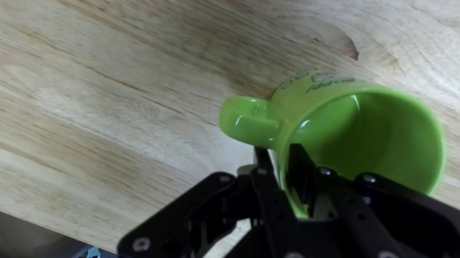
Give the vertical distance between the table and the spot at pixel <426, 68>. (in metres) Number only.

0.000

